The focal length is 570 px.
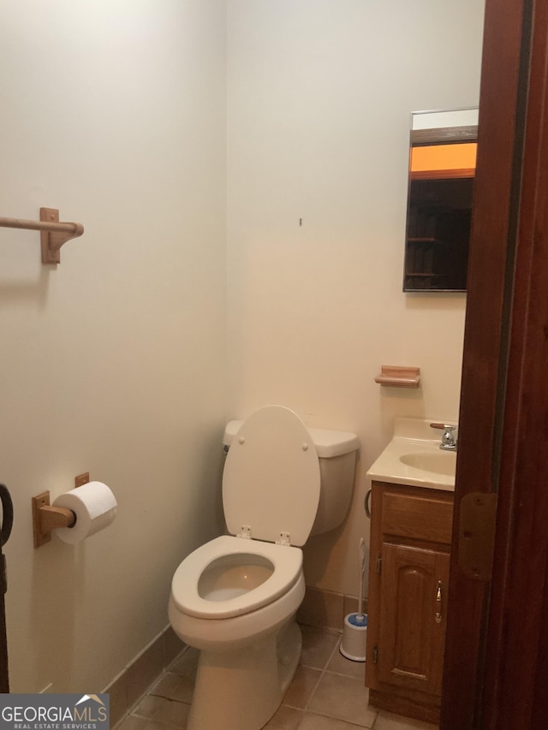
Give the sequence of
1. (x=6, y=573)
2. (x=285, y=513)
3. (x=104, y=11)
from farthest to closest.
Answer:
(x=285, y=513)
(x=104, y=11)
(x=6, y=573)

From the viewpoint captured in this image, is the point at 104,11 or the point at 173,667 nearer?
the point at 104,11

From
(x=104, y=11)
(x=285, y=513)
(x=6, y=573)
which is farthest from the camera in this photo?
(x=285, y=513)

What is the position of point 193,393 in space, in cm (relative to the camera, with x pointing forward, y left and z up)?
(213, 30, -11)

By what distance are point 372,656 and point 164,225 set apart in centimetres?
154

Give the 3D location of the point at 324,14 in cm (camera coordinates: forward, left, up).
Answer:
(206, -18, 127)

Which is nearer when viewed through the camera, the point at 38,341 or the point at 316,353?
the point at 38,341

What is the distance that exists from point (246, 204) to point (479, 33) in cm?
99

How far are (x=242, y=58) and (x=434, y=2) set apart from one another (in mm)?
714

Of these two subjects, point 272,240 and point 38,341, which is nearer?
point 38,341

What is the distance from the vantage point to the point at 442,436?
2053mm

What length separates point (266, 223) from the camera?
225 centimetres

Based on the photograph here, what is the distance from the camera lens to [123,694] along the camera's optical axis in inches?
71.1

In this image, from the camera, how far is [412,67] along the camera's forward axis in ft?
6.49

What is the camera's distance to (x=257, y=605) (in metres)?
1.63

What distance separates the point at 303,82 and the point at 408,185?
566 mm

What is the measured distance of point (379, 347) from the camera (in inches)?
84.0

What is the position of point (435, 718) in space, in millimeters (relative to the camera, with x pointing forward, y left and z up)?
(1791, -506, -1109)

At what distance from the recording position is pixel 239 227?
2.29 m

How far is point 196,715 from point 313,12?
2.40 m

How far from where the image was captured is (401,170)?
2.03 meters

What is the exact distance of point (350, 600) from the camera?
7.45 feet

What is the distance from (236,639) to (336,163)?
1.64m
